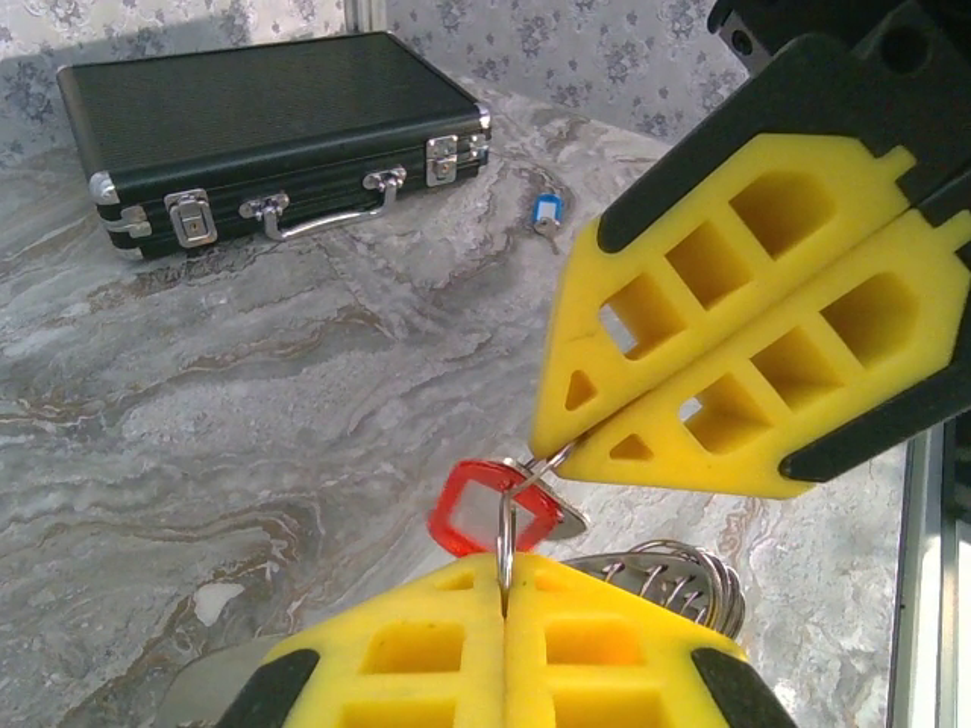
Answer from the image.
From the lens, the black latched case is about 16.7 inches away.
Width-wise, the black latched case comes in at 11.5 inches.
